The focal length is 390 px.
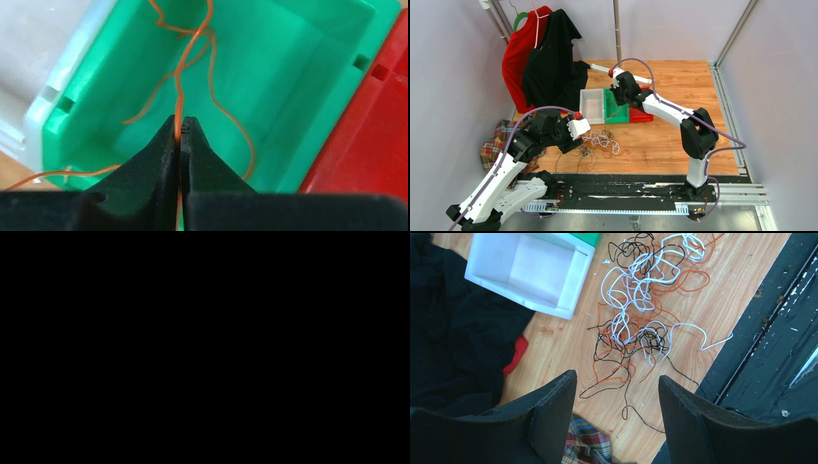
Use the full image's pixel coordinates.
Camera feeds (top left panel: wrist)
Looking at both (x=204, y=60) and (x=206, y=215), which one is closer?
(x=206, y=215)

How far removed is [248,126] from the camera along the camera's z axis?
263 millimetres

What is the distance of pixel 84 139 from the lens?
228 millimetres

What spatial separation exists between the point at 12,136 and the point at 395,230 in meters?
0.228

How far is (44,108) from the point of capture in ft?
0.618

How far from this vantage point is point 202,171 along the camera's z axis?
9.2 cm

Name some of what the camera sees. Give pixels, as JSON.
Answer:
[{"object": "green bin", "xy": [326, 32]}]

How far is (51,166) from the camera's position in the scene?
21.9 centimetres

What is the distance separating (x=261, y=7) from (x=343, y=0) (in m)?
0.076

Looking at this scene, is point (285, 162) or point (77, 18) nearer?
point (285, 162)

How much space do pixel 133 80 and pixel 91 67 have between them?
0.231 feet

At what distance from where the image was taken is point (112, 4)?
0.184 meters

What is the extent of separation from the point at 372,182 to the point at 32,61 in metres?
0.244

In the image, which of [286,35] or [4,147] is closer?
[4,147]

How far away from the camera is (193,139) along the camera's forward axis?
0.117 metres

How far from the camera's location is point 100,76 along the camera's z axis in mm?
193

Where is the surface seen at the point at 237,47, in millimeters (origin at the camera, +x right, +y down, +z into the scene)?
(22, -46, 259)

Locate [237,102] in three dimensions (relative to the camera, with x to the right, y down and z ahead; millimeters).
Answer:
(22, -9, 262)
